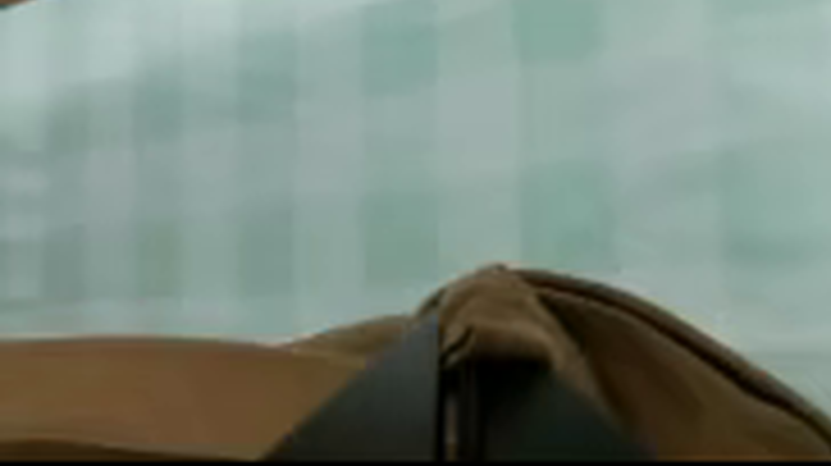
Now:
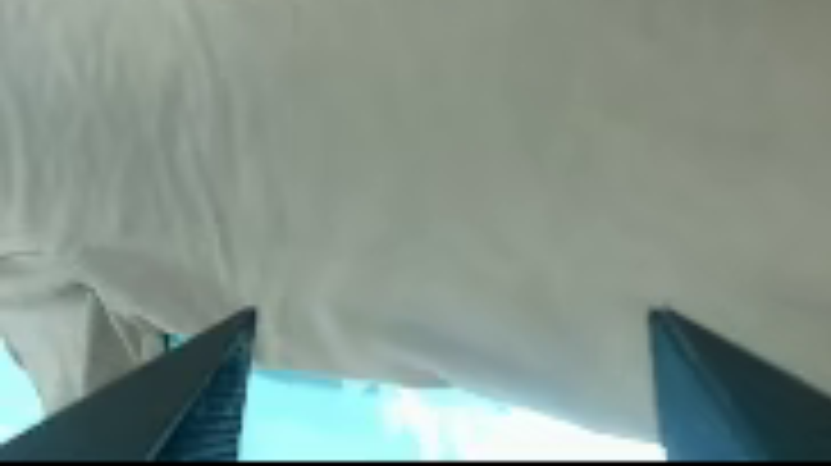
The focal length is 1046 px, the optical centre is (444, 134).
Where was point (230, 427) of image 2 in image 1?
on the gripper
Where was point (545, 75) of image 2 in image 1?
out of view
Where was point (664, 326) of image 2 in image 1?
on the gripper
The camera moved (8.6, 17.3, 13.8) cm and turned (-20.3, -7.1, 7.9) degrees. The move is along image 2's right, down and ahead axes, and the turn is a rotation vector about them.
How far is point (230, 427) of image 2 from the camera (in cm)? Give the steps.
Match in image 1: it moves with the camera, so can't triangulate
Depth ≈ 17.8 cm
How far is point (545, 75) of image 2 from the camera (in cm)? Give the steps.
Match in image 1: out of view, so can't triangulate
Depth ≈ 28.8 cm
